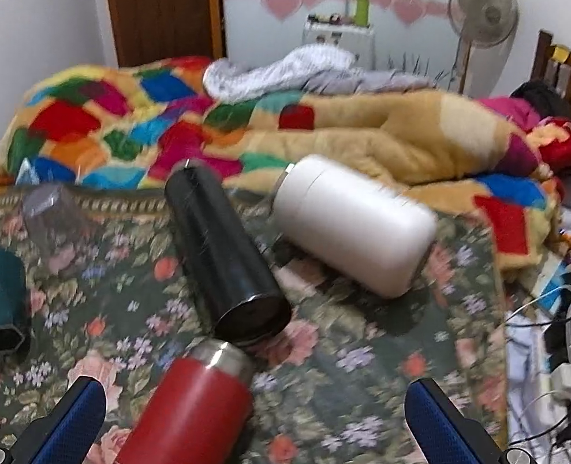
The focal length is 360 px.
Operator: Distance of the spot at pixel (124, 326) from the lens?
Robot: roughly 27.5 centimeters
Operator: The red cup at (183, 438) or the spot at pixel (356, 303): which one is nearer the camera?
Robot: the red cup at (183, 438)
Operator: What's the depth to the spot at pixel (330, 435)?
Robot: roughly 21.3 centimeters
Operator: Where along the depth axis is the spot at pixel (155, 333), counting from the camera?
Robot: roughly 27.1 centimeters
